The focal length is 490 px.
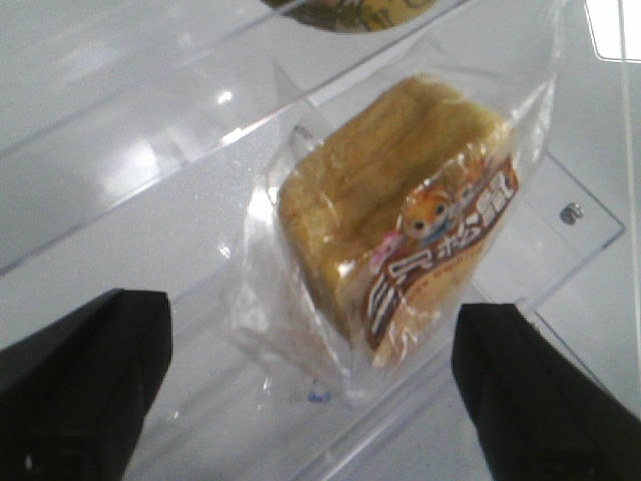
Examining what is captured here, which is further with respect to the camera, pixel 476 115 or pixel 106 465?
pixel 476 115

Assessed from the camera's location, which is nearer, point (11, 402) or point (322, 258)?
point (11, 402)

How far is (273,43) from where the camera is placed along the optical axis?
0.385 metres

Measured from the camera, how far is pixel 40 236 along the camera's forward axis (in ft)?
1.015

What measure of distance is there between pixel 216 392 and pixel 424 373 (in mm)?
119

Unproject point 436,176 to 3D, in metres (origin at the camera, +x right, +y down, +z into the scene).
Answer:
(0.029, -0.010, 0.124)

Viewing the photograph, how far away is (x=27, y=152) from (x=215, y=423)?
0.222 metres

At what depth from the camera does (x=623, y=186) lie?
346mm

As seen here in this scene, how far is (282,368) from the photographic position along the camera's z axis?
11.05 inches

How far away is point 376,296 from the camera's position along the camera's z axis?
0.131 meters

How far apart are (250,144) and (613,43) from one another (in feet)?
1.001

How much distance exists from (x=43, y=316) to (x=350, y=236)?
0.240m

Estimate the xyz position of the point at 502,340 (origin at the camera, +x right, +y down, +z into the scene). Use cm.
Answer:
(3.5, 2.3, 9.5)

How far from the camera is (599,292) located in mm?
312

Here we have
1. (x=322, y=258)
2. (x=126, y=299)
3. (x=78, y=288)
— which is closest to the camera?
(x=126, y=299)

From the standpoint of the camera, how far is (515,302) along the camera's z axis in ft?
0.999

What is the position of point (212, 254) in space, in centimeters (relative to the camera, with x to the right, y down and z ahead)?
(-6.8, 2.3, 31.0)

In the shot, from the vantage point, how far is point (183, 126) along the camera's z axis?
350mm

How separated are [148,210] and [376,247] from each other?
23.5 centimetres

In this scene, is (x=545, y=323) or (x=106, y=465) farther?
(x=545, y=323)

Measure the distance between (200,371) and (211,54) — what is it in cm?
23.5

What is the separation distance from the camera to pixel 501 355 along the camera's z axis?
90 mm

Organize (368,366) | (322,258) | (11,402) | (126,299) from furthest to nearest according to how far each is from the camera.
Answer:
(368,366)
(322,258)
(126,299)
(11,402)
